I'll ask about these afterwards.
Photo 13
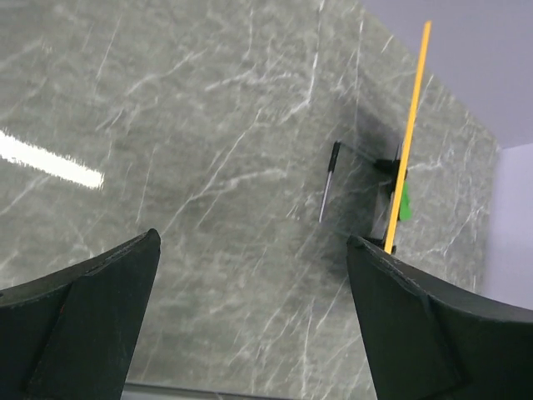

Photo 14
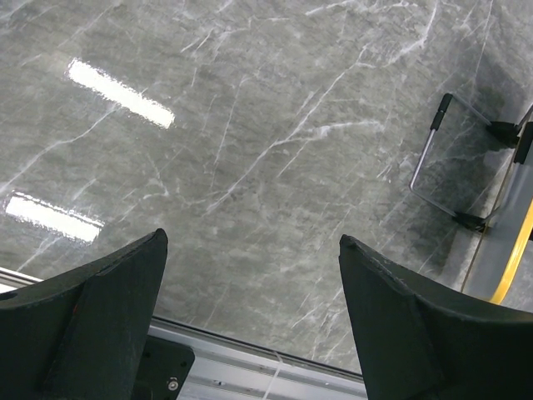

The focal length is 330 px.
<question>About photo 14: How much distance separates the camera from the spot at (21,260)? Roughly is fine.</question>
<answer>~287 millimeters</answer>
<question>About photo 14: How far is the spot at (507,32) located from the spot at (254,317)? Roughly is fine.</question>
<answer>~558 millimeters</answer>
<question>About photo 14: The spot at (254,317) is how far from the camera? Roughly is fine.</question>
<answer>~379 millimeters</answer>
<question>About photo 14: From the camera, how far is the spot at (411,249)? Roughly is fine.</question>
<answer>~461 millimeters</answer>
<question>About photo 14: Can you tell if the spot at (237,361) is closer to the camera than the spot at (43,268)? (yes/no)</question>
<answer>No</answer>
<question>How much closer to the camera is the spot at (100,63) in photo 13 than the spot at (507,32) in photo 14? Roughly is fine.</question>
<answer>121 millimeters</answer>
